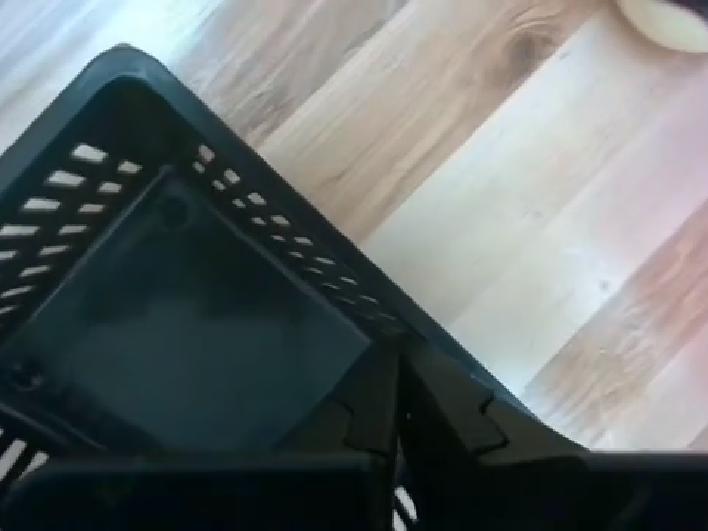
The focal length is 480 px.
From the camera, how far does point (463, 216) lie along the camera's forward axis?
0.164m

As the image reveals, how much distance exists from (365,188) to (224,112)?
1.87 inches

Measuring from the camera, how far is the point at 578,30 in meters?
0.160

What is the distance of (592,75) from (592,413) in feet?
0.436

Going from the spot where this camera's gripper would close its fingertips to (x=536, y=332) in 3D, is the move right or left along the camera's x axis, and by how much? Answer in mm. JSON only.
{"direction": "right", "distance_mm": 59}

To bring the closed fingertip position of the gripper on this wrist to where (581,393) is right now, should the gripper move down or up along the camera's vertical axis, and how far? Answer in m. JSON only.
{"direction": "down", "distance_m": 0.032}

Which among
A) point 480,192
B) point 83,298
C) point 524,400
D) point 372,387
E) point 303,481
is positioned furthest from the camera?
point 524,400

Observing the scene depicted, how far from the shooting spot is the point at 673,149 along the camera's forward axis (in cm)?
18.0

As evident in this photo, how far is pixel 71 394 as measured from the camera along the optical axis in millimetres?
141

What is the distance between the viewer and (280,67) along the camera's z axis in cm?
13.9

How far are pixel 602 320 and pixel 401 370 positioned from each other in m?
0.136

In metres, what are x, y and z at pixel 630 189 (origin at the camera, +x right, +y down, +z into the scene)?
(0.104, -0.029, 0.179)

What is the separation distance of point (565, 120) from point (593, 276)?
0.060 metres

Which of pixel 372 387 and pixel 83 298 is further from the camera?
pixel 83 298

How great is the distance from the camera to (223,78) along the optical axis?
13.6cm

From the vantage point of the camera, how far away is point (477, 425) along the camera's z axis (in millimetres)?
64

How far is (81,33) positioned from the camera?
0.411 feet

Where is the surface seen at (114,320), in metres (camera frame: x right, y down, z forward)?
(-0.071, 0.016, 0.140)

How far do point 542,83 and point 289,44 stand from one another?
0.279 ft

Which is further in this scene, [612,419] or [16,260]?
[612,419]

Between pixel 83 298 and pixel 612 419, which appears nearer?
pixel 83 298

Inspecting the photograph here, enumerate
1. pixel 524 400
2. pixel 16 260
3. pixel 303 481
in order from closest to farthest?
pixel 303 481, pixel 16 260, pixel 524 400

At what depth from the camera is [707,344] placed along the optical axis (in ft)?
0.675

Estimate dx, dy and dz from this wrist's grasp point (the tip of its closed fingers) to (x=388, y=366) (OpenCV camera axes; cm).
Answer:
(-0.4, -0.2, -2.2)

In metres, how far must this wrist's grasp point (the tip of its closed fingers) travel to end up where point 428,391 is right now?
0.032

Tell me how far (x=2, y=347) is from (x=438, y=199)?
0.138 metres

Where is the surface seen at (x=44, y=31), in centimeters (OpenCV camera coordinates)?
(-8.0, -6.0, 12.3)
